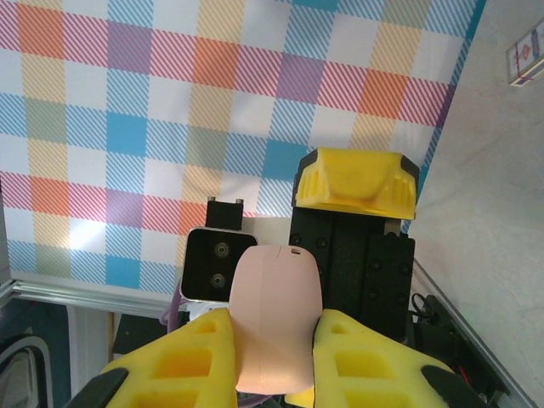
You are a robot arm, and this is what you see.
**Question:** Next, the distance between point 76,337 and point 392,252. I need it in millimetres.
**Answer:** 3629 millimetres

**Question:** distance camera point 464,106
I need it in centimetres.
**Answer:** 59.6 centimetres

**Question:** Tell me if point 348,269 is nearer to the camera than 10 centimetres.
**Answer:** No

